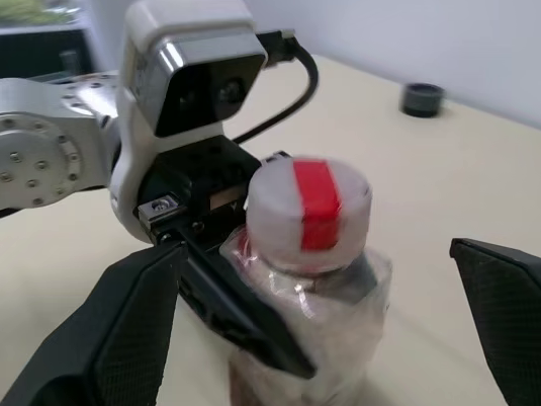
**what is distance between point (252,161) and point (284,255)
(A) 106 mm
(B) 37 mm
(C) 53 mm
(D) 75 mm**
(D)

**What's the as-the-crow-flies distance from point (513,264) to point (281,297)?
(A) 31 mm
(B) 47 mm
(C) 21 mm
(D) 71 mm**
(D)

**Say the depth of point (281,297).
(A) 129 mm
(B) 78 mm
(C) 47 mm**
(A)

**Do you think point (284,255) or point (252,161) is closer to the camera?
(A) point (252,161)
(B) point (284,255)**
(B)

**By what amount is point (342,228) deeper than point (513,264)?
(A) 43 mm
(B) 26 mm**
(A)

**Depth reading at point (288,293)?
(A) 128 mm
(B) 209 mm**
(A)

